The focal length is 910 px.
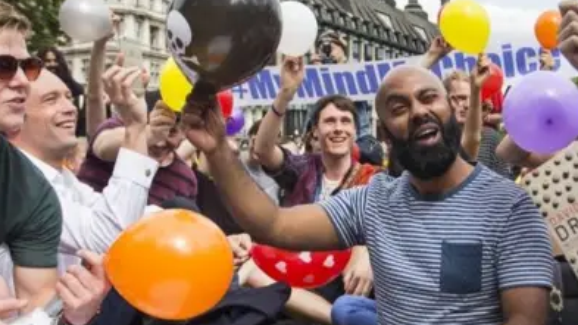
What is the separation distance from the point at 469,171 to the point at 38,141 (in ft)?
6.58

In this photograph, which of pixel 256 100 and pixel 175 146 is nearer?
pixel 175 146

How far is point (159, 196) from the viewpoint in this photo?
5.73m

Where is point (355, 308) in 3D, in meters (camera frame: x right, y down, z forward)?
(0.35, 0.78, 4.92)

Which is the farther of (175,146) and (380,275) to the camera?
(175,146)

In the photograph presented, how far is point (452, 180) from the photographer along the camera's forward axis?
3723 millimetres

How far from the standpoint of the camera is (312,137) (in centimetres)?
715

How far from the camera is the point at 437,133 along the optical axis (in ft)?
12.2

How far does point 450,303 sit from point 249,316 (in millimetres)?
1441

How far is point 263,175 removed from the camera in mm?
6595

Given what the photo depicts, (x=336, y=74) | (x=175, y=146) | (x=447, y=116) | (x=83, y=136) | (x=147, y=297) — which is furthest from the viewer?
(x=336, y=74)

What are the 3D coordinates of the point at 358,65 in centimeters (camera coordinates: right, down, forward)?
(84, -118, 1125)

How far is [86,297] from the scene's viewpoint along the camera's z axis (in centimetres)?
305

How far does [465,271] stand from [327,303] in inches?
90.2

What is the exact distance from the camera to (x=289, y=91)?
16.5 ft

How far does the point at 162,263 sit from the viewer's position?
316 cm

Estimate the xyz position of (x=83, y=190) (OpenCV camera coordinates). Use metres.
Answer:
(-1.01, 0.14, 4.41)

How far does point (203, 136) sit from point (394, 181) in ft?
3.35

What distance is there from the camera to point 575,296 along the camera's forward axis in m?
4.08

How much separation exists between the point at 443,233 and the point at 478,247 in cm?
15

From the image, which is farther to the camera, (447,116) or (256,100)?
(256,100)

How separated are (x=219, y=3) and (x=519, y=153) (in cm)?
317

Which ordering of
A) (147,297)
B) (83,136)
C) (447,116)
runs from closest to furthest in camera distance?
(147,297)
(447,116)
(83,136)
